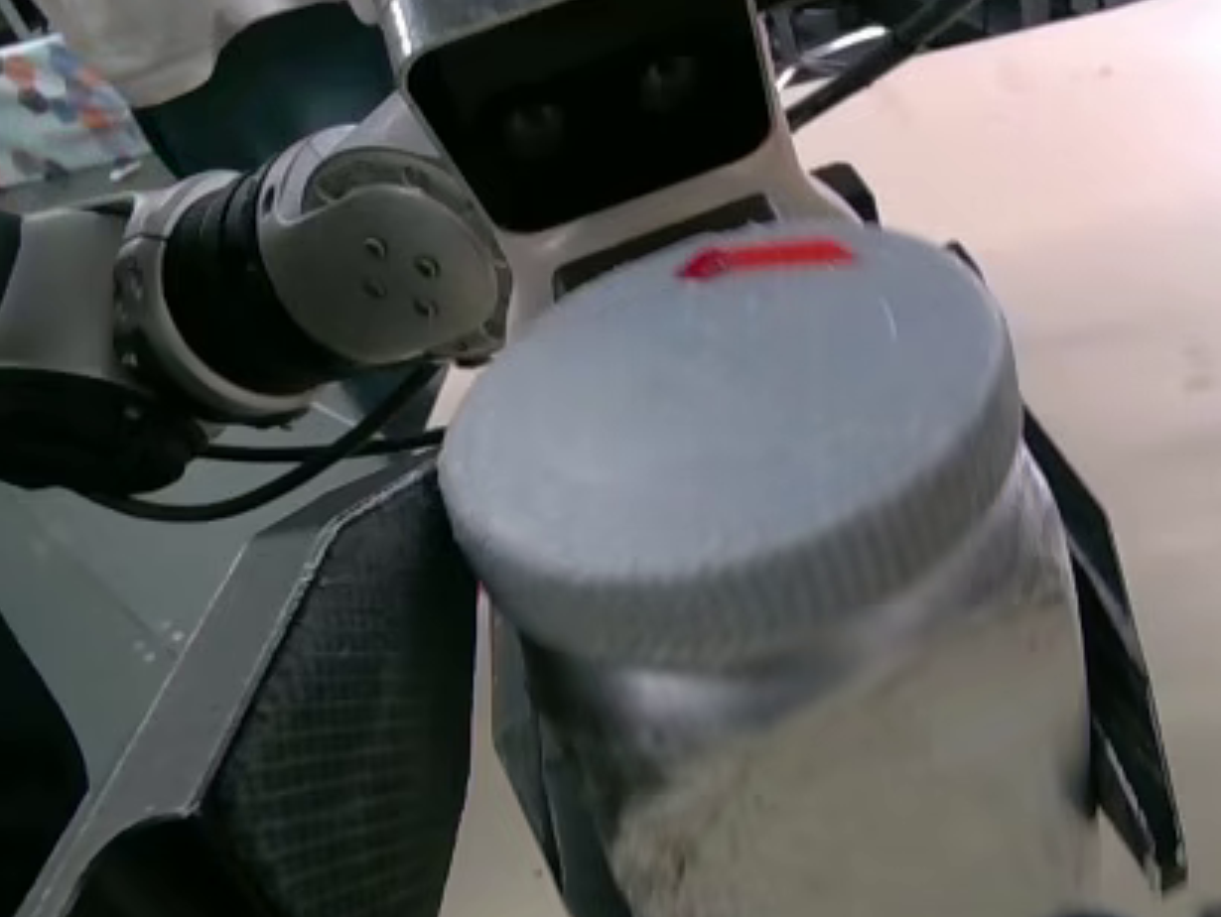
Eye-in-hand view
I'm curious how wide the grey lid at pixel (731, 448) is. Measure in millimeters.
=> 45 millimeters
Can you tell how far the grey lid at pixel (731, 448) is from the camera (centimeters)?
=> 8.7 centimeters
